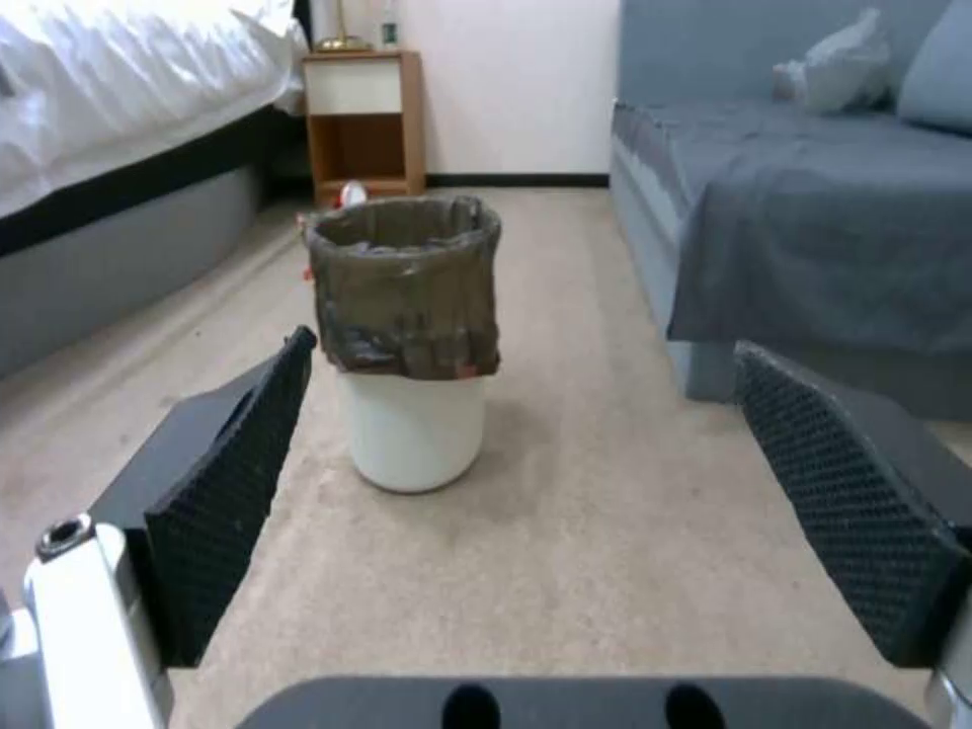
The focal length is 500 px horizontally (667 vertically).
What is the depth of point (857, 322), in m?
0.701
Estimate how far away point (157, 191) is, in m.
1.200
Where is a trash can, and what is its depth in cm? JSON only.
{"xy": [400, 264], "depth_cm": 54.9}
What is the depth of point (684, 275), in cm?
69.9
